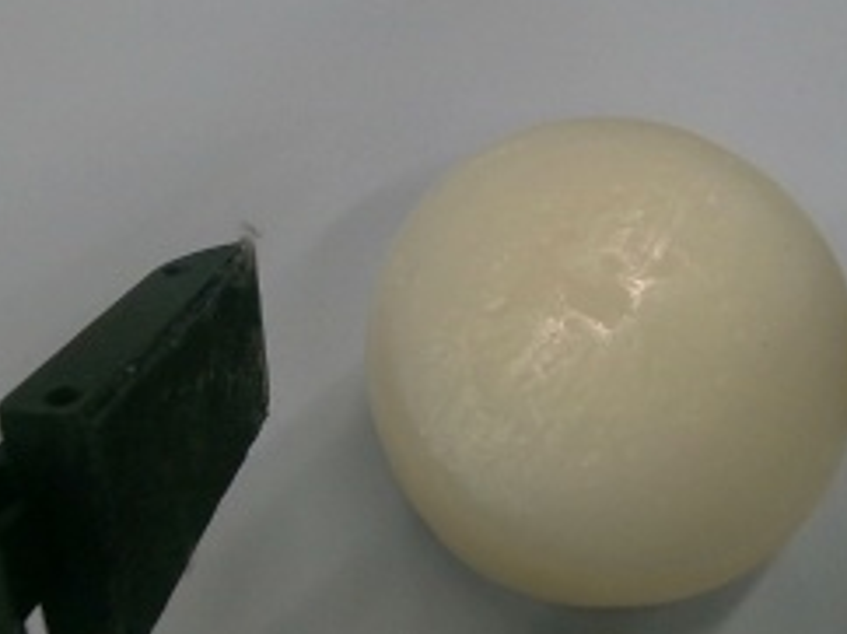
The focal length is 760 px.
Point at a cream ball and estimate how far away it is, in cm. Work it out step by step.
Pixel: (617, 345)
Endpoints: (614, 120), (614, 604)
Size in pixels = 604 - 120 = 484 px
True size: about 6.3 cm
Distance from the camera = focal length * true size / size in pixels = 760 * 6.3 / 484 = 9.9 cm
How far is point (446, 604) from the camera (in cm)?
11.1
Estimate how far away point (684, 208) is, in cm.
10.0
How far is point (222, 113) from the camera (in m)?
0.150
